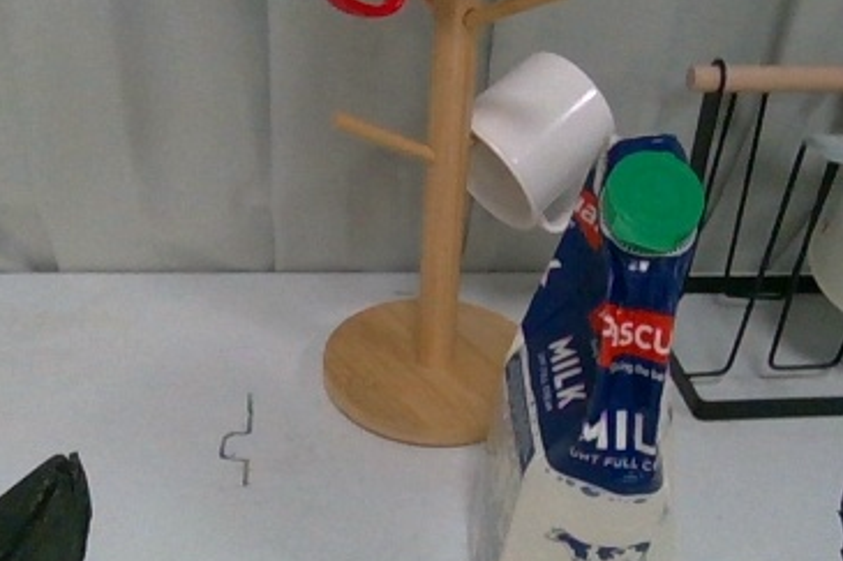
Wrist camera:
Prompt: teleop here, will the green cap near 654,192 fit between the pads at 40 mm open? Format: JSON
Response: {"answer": true}

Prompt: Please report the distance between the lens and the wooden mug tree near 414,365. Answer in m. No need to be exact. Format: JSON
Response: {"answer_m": 0.52}

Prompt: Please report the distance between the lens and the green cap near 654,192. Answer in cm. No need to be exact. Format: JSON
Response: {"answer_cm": 28}

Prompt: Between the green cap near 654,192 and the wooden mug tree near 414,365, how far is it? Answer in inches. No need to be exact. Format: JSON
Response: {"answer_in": 10}

